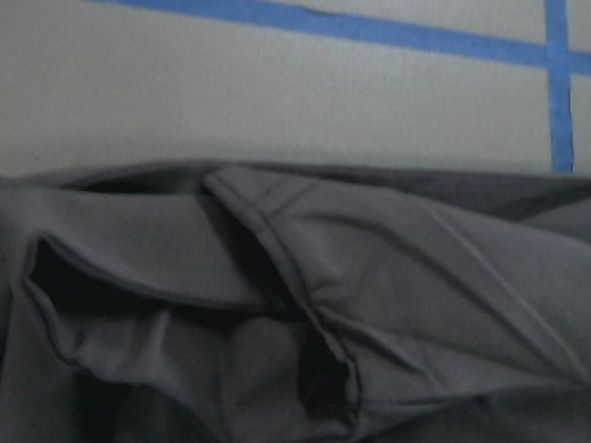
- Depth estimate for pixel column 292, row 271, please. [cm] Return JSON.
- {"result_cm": 17}
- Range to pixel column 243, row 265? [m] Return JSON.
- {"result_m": 0.17}
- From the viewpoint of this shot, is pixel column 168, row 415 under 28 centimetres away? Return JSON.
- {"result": true}
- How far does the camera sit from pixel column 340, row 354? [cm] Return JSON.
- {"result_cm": 17}
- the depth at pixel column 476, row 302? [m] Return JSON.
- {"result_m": 0.18}
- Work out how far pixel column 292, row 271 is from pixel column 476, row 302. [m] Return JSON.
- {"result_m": 0.05}
